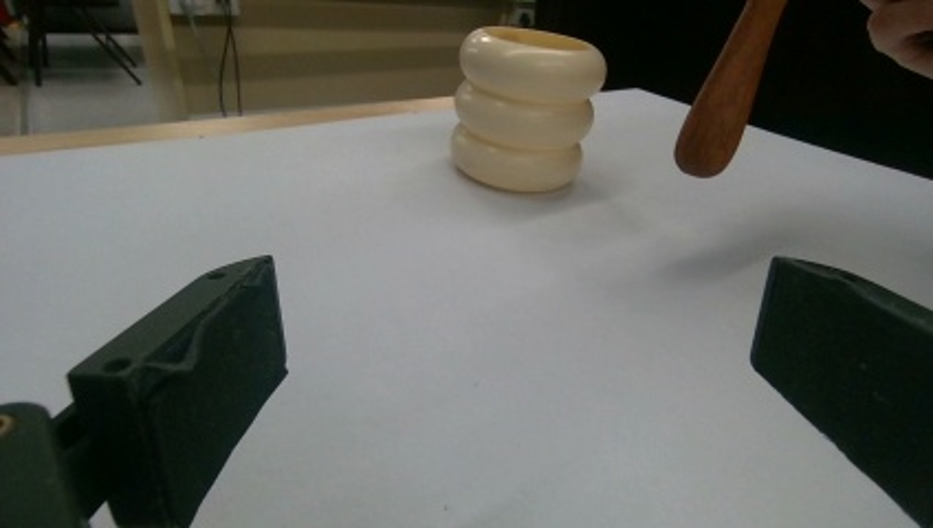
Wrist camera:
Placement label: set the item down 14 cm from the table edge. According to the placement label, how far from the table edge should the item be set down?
14 cm from the edge
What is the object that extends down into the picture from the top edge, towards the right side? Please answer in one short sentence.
It is a wooden handle with a rounded end.
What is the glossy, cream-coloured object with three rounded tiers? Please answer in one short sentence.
It appears to be a stack of three rings.
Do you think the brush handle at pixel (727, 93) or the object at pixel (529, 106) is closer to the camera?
The brush handle.
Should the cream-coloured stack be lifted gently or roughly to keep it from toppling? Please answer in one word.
Gently
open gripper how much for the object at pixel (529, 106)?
About 10.0 cm, judging by the image.
